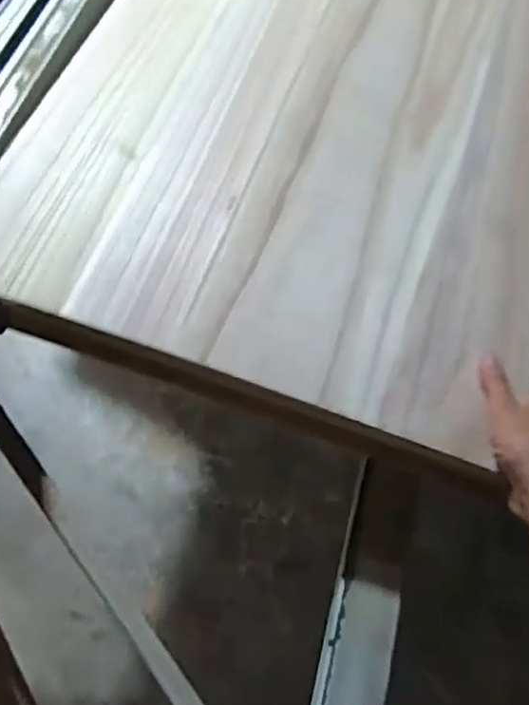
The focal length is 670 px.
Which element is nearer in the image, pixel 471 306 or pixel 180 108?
pixel 471 306

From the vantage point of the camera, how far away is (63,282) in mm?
612

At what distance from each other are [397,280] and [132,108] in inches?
13.55

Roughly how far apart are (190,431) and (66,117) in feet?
3.147

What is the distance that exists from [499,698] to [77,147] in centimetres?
127.7

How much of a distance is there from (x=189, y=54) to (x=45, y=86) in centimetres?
16.8

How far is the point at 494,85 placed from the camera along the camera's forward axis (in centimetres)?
77.9

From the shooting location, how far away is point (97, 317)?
1.966 ft

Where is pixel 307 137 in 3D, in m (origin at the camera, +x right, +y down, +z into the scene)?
(0.047, -0.235, 0.713)

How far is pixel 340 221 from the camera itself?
2.191 ft

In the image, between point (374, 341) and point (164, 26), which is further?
point (164, 26)

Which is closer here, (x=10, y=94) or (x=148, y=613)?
(x=10, y=94)

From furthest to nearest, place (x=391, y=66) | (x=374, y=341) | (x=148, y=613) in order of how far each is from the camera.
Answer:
(x=148, y=613) > (x=391, y=66) > (x=374, y=341)

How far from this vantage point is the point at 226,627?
56.03 inches

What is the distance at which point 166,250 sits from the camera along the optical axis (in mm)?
638

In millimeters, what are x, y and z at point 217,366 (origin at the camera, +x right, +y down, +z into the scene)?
(-41, 10, 584)

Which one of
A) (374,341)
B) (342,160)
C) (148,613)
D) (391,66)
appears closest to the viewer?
(374,341)

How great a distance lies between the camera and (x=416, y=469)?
670 mm

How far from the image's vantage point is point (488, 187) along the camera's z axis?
27.96 inches

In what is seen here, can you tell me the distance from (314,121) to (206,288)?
0.247m

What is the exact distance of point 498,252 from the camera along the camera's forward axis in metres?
0.678

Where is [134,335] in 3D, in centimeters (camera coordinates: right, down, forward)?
(-11.6, -1.7, 59.7)

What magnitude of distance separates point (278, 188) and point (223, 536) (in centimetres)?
99.4
